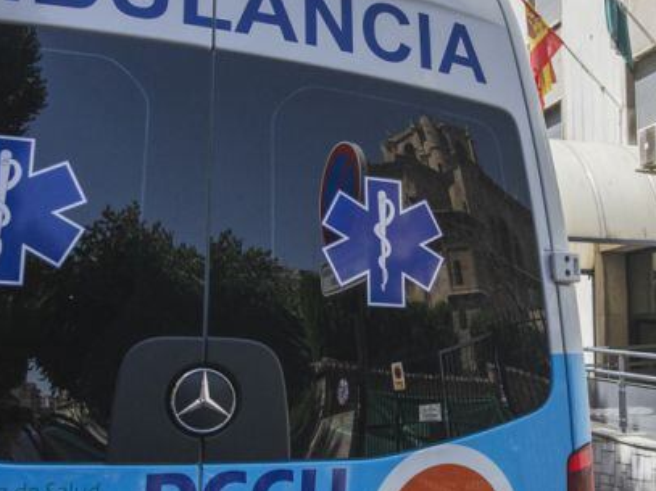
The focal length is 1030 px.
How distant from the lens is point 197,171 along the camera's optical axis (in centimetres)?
205

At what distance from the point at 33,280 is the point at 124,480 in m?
0.39

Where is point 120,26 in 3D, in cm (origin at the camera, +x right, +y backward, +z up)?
(-40, -208, 43)

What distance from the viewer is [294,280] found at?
2.07m

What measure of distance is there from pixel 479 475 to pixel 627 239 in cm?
1318

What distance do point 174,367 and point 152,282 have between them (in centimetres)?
17

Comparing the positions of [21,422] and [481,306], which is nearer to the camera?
[21,422]

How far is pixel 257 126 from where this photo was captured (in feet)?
6.93

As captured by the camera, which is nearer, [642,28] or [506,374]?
[506,374]

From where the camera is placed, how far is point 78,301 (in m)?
1.93

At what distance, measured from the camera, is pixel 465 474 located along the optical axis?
215 cm

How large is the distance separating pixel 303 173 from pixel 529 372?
26.7 inches

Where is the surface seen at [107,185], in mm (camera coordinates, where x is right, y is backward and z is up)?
(-405, -1982, 111)

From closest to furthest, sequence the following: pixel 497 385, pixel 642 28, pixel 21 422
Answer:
1. pixel 21 422
2. pixel 497 385
3. pixel 642 28

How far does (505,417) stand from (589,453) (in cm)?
28

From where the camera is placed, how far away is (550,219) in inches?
94.6

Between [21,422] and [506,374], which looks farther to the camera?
[506,374]

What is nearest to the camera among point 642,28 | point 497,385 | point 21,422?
point 21,422

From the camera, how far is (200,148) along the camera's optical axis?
81.2 inches

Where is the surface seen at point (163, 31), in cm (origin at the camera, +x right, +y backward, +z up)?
(-32, -210, 43)

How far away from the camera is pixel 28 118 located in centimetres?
199

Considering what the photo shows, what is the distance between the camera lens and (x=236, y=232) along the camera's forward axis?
2.05m

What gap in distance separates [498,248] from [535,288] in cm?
13
